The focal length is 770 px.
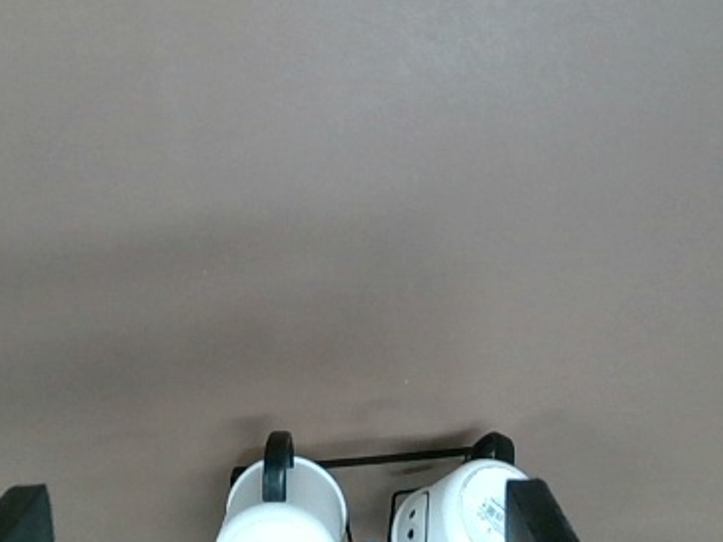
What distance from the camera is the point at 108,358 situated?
65.2 centimetres

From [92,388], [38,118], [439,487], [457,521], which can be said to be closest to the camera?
[457,521]

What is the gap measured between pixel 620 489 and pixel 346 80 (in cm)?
42.2

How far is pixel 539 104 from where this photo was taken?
24.25 inches

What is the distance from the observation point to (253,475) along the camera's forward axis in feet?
1.99

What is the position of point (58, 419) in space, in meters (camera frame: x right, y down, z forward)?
(-0.262, 0.128, 0.662)

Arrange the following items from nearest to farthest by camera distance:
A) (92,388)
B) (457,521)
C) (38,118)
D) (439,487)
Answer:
(457,521)
(439,487)
(38,118)
(92,388)

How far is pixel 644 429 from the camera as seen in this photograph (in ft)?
2.22

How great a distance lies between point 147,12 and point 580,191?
0.38 meters

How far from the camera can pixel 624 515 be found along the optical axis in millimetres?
692

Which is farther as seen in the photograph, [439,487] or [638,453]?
[638,453]

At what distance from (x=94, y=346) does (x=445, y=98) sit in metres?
0.36

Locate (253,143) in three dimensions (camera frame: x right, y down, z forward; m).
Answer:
(-0.088, -0.104, 0.617)

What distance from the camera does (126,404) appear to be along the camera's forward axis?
660 millimetres

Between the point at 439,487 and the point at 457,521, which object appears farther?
the point at 439,487

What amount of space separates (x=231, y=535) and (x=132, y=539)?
0.627 feet

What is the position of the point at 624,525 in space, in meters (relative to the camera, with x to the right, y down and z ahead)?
(0.229, 0.221, 0.695)

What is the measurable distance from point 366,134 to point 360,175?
3.4 cm

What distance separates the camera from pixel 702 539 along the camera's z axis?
699mm

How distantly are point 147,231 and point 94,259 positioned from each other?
5.2 cm

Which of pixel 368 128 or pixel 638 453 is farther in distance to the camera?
pixel 638 453

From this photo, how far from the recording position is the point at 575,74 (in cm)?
61.2

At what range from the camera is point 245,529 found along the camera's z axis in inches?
21.29
